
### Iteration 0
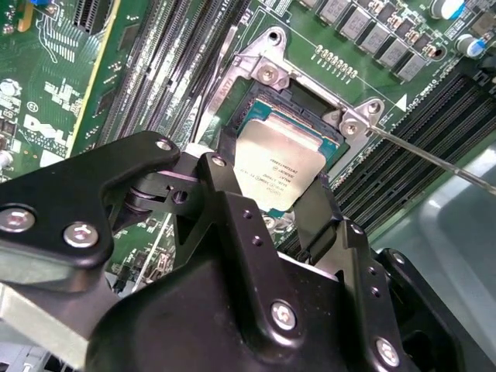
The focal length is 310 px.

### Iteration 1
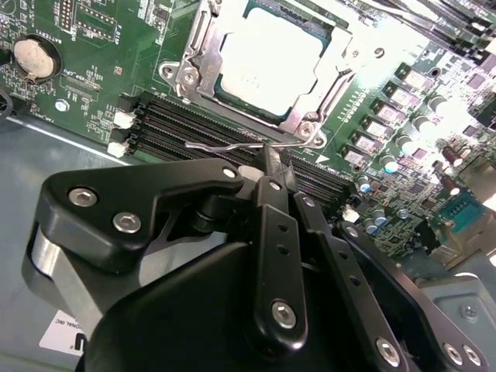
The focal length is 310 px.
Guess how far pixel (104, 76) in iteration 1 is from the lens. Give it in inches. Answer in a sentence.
It's about 6.7 inches away.
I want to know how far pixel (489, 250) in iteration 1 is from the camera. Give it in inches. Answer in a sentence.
That's 7.1 inches.
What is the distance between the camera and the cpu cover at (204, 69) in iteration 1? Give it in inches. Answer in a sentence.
The camera is 6.1 inches from the cpu cover at (204, 69) in iteration 1.
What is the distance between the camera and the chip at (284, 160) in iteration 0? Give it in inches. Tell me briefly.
5.6 inches or so.
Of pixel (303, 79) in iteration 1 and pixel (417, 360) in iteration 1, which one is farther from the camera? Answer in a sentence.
I'd go with pixel (303, 79) in iteration 1.
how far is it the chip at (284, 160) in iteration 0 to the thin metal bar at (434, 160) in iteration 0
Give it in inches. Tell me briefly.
Best guess: 2.4 inches.
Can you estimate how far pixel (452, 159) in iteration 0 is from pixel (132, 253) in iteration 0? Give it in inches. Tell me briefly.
Somewhere around 7.8 inches.
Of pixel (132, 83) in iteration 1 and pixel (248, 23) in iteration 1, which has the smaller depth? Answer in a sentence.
The nearer one is pixel (248, 23) in iteration 1.
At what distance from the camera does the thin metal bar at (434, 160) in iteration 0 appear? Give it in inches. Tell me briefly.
Estimated at 4.2 inches.
